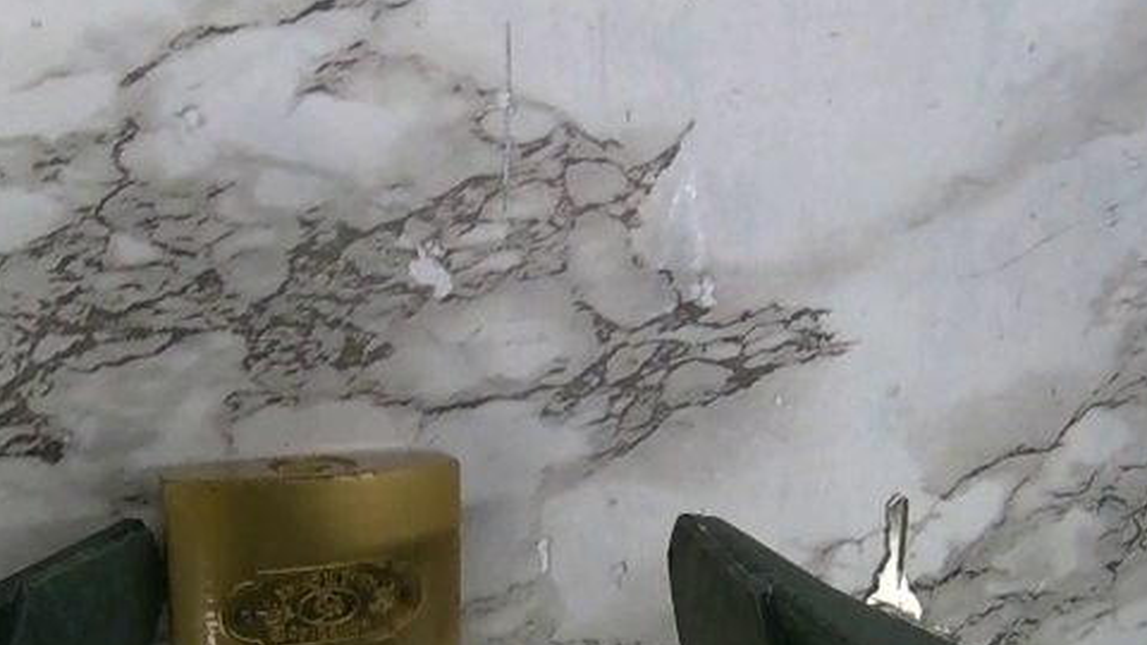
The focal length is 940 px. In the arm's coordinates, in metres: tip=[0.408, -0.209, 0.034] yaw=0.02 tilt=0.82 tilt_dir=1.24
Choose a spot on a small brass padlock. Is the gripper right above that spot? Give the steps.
Small brass padlock: pixel (314, 564)
Spot straight below the gripper: (412, 537)
Gap right in the image: about -0.016 m
Gap up in the image: about -0.003 m
Image right, in the arm's axes = (cos(yaw), sin(yaw)) = (cos(0.02), sin(0.02)) = (1.000, 0.020)
Image up, in the arm's axes = (-sin(yaw), cos(yaw)) = (-0.020, 1.000)
Move = gap right * image right + gap up * image up = -0.016 * (1.000, 0.020) + (-0.003) * (-0.020, 1.000) = (-0.016, -0.003) m
New position = tip + move = (0.408, -0.209) + (-0.016, -0.003) = (0.392, -0.212) m
Distance to move = sqrt((-0.016)^2 + (-0.003)^2) = 0.016 m
Lined up (within 0.02 m)? 0.016 < 0.02, so yes
